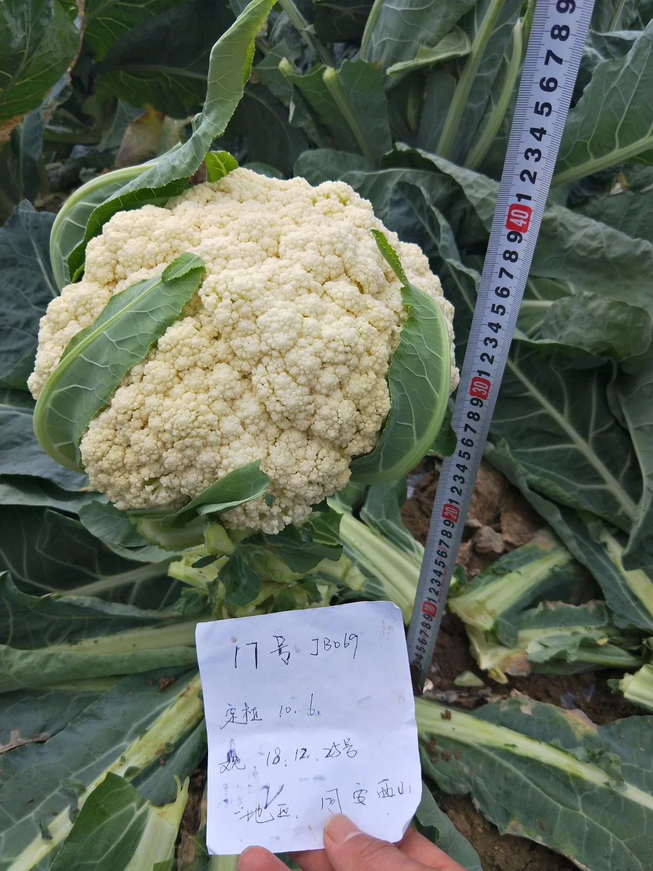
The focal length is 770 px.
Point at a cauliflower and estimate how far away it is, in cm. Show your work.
Location: (244, 343)
Edge pixels: (109, 497), (370, 207)
Size in the image = sqrt((370 - 109)^2 + (497 - 207)^2) = 390 px
True size: about 21.9 cm
Distance from the camera = focal length * true size / size in the image = 770 * 21.9 / 390 = 43.2 cm
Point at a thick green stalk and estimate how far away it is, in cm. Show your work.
Location: (137, 639)
Edge pixels: (36, 648), (210, 618)
Size in the image = sqrt((210 - 36)^2 + (648 - 618)^2) = 177 px
True size: about 12.6 cm
Distance from the camera = focal length * true size / size in the image = 770 * 12.6 / 177 = 54.8 cm
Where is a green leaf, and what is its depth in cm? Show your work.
Location: (411, 387)
Edge pixels: (386, 240), (397, 477)
Size in the image = sqrt((397 - 386)^2 + (477 - 240)^2) = 237 px
True size: about 13.5 cm
Distance from the camera = focal length * true size / size in the image = 770 * 13.5 / 237 = 43.9 cm
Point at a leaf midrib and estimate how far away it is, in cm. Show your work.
Location: (578, 443)
Edge pixels: (508, 358), (634, 515)
Size in the image = sqrt((634 - 508)^2 + (515 - 358)^2) = 201 px
True size: about 16.1 cm
Distance from the camera = focal length * true size / size in the image = 770 * 16.1 / 201 = 61.7 cm
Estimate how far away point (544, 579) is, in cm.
59.2
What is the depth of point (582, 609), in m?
0.584
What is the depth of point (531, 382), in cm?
62.8
